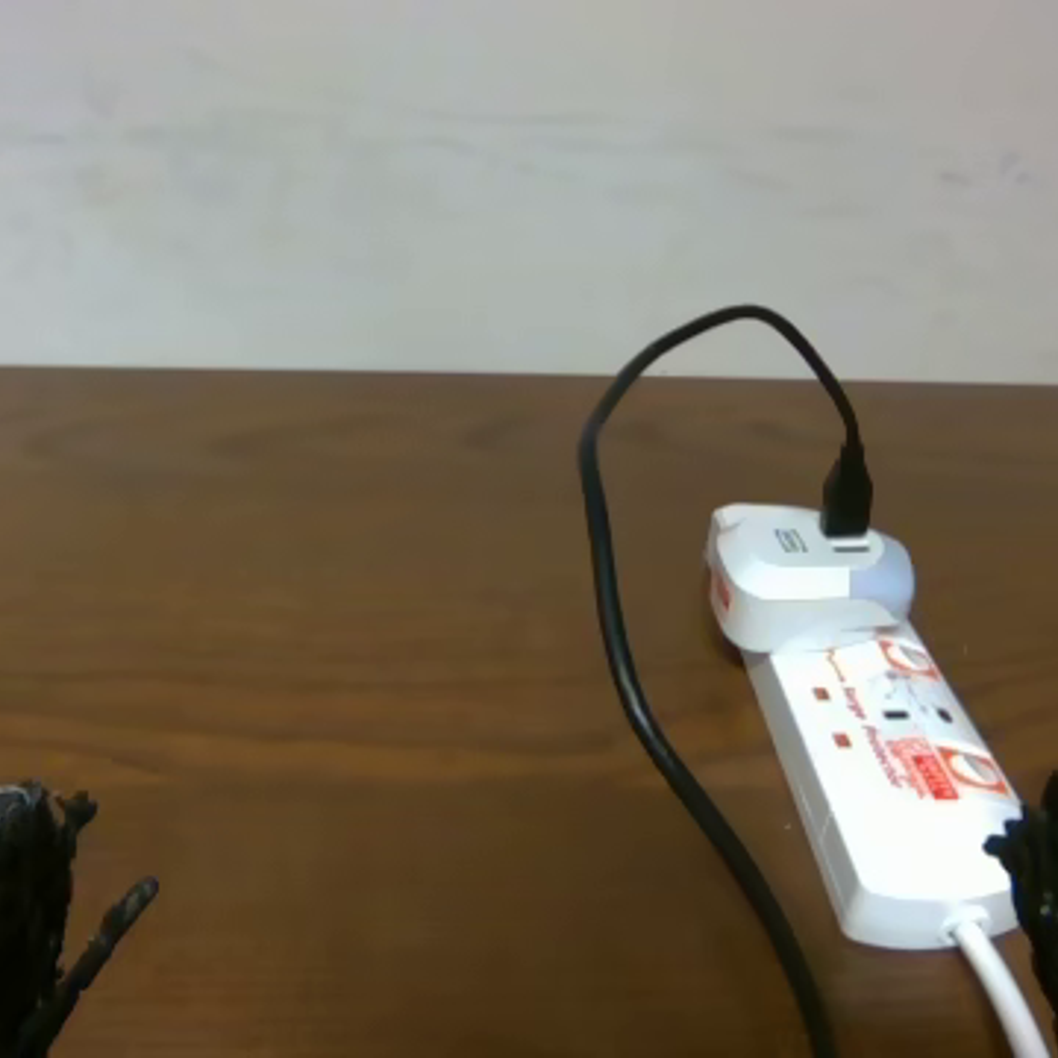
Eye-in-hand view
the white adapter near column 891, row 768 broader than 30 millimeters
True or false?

True.

